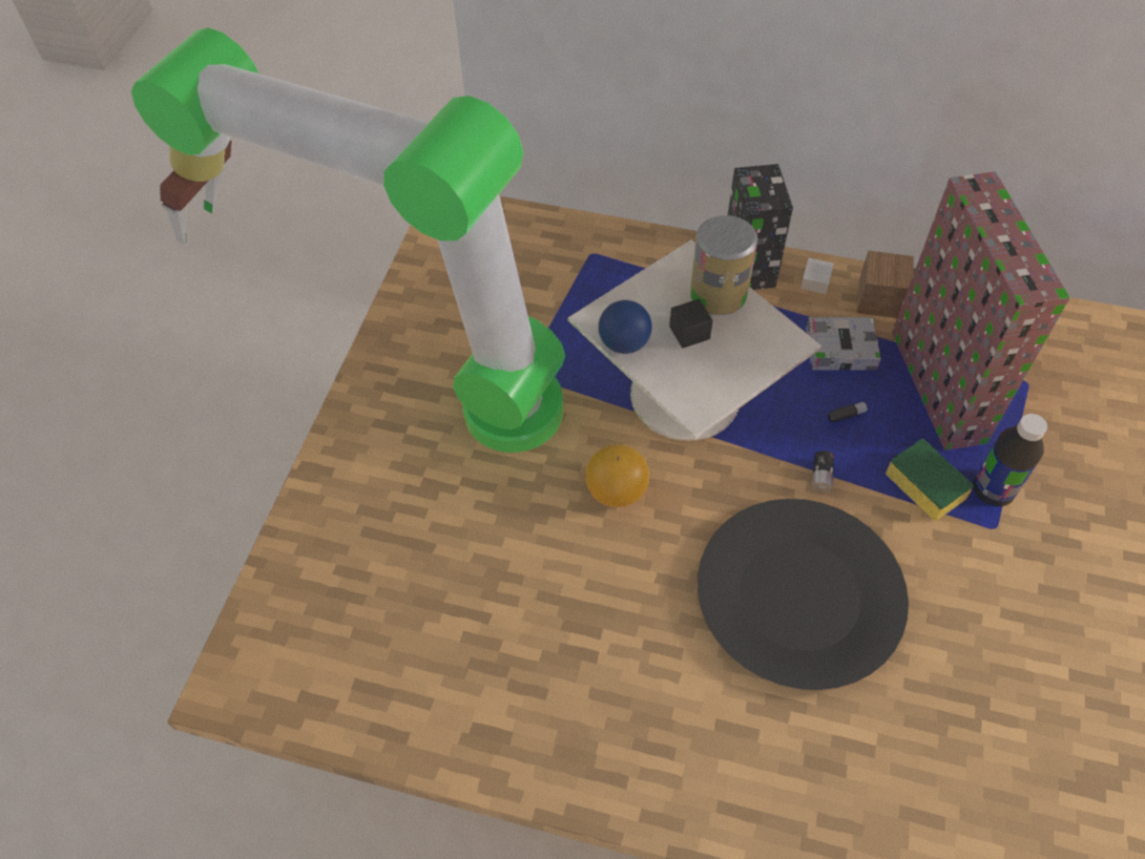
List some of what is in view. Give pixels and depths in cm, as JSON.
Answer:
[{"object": "box", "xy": [976, 309], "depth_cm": 124.1}, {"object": "ball", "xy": [625, 326], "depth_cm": 125.5}]

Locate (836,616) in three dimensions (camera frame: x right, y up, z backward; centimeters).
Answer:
(31.6, -22.4, -125.4)

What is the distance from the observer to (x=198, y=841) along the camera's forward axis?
1773 mm

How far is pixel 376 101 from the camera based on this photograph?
2.848m

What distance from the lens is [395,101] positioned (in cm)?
284.6

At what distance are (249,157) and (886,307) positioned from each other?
6.110 ft

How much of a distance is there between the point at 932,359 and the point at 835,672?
44.6cm

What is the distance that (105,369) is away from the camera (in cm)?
234.3

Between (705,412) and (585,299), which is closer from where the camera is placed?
(705,412)

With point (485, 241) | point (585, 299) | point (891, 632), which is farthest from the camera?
point (585, 299)

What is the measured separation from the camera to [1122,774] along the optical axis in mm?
1148

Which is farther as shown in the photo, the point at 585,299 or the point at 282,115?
the point at 585,299

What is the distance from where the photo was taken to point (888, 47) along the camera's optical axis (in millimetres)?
1520

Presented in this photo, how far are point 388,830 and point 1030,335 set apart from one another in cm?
128.8

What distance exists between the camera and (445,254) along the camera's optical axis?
116.0 centimetres

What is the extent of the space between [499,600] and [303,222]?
1608 mm

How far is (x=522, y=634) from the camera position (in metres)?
1.251

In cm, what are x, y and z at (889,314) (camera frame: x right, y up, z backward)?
(45.9, 16.6, -151.1)
